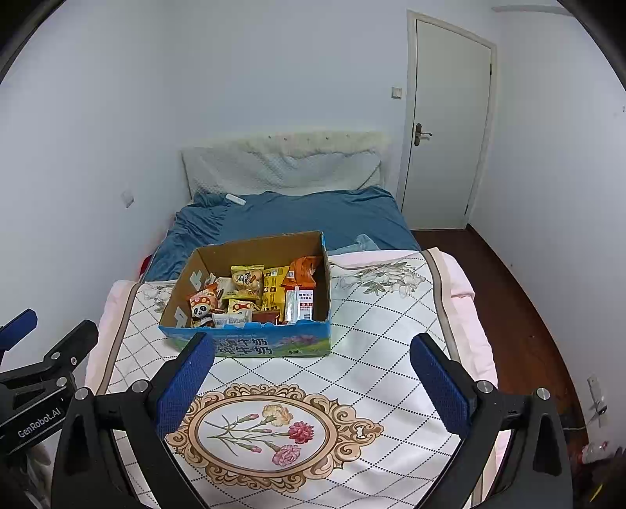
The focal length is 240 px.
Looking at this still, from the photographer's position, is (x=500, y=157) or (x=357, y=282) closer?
(x=357, y=282)

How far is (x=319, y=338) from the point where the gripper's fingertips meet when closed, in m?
0.273

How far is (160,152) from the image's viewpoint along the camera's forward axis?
1183 mm

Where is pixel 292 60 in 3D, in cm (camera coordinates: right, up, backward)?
(-12.2, 133.2, -115.7)

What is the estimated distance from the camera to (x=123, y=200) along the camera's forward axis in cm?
90.1

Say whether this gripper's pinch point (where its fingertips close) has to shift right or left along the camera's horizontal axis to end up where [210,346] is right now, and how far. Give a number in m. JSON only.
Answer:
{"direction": "left", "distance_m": 0.050}

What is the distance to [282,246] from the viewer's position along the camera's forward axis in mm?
562

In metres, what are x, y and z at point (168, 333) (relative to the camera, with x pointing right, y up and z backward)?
(-0.274, -0.132, -0.391)

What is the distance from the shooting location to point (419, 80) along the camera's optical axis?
122.7cm

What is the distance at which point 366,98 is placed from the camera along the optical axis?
1.352 m

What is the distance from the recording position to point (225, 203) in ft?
5.249

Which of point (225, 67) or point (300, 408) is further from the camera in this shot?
point (225, 67)

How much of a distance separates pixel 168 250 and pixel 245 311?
3.147 feet

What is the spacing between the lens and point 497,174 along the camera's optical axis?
1505 millimetres

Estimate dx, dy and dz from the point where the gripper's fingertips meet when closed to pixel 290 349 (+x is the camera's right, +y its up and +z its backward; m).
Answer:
(-0.039, -0.118, -0.287)

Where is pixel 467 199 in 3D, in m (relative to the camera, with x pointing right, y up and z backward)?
(1.492, 0.621, -1.904)

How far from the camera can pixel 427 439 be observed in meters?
0.274

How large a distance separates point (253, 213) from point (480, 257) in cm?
190.5

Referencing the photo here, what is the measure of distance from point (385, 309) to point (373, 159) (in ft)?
4.739

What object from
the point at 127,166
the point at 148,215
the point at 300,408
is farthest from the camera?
the point at 148,215

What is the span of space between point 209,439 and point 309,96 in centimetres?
176.3

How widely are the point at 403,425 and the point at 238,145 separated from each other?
68.08 inches

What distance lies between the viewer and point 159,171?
1.206 meters

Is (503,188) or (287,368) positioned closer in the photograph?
(287,368)

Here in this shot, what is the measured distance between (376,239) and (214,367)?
1.028 meters

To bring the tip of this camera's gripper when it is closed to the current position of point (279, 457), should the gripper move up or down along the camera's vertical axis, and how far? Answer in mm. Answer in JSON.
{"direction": "down", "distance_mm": 259}

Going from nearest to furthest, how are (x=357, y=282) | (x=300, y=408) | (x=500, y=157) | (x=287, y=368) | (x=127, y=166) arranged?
(x=300, y=408), (x=287, y=368), (x=357, y=282), (x=127, y=166), (x=500, y=157)
